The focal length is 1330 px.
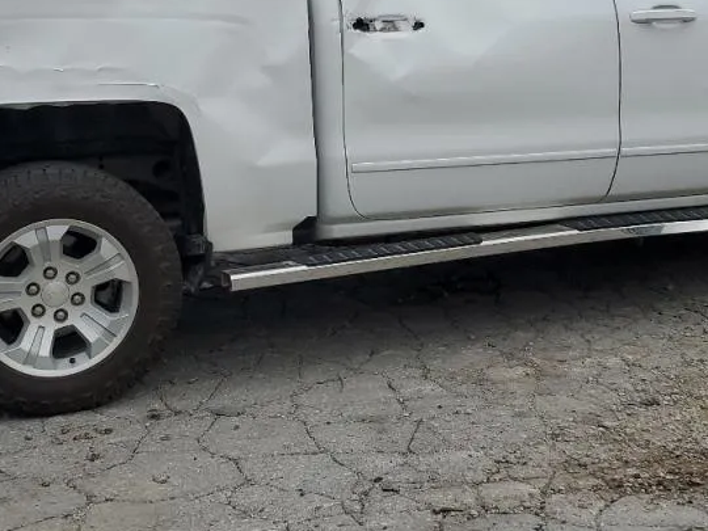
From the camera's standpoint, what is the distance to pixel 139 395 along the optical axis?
15.7 ft

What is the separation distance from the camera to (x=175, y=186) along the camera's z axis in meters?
4.82

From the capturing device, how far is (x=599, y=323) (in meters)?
5.49

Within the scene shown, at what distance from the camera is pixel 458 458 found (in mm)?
4192

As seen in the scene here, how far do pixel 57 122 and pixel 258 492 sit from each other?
1503 millimetres

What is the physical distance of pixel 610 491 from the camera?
3.94m

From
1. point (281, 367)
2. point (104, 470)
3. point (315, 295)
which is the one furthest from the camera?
point (315, 295)

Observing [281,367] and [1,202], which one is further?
[281,367]

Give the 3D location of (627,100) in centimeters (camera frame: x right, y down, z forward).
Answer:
(105, -64, 508)

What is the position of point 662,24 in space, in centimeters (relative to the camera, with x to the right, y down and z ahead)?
(118, -93, 507)

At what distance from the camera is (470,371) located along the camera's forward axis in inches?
195

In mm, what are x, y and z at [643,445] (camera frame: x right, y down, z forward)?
(918, 568, 4261)

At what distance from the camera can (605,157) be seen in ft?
16.7

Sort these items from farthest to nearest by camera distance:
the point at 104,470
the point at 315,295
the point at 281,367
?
the point at 315,295, the point at 281,367, the point at 104,470

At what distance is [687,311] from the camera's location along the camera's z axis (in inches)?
221

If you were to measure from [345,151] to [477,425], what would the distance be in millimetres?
1072

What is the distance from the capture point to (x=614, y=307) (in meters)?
5.69

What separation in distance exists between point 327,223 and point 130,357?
0.86 meters

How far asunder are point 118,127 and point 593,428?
1921 millimetres

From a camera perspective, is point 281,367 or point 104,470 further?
point 281,367

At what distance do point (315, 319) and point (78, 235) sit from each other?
1464mm

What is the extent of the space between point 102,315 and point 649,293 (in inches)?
99.9

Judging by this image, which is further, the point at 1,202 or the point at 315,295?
the point at 315,295
